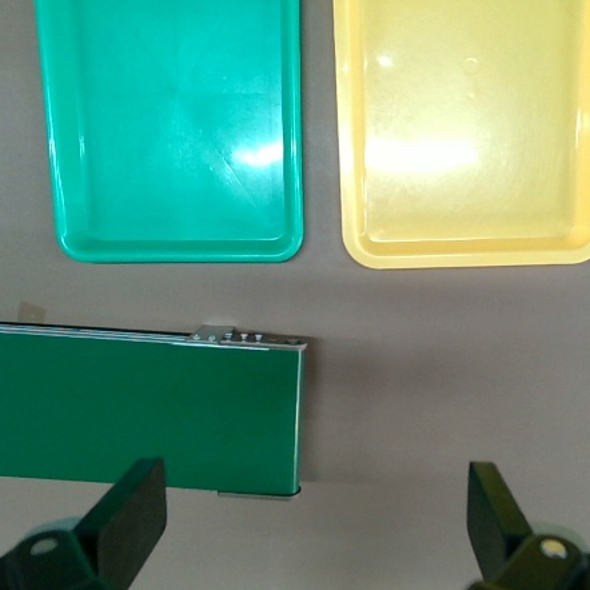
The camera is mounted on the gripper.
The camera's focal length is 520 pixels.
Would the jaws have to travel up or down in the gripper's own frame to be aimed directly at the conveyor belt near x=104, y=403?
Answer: Down
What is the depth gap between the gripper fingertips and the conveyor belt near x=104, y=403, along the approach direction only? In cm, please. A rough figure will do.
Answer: About 33 cm
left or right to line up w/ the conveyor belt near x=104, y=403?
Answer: Left
